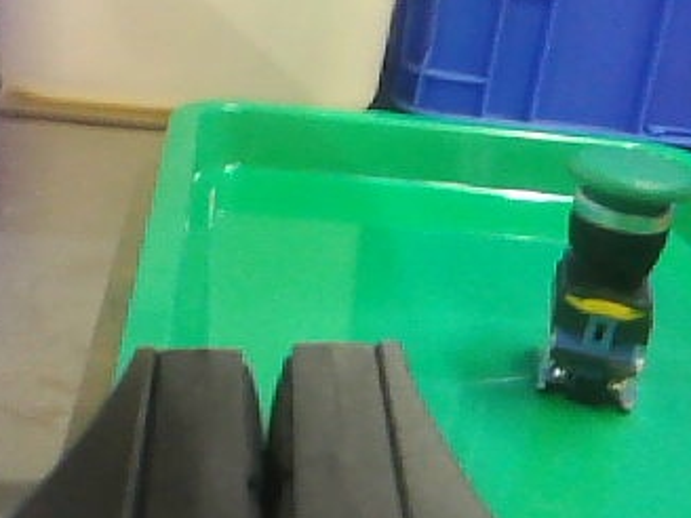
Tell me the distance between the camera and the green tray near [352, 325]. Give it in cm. 37 centimetres.
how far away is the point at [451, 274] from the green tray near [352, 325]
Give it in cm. 7 centimetres.
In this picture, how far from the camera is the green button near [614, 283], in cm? 32 centimetres.
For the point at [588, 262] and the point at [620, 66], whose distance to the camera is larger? The point at [620, 66].
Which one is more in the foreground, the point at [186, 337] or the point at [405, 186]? The point at [186, 337].
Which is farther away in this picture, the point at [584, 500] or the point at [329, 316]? The point at [329, 316].
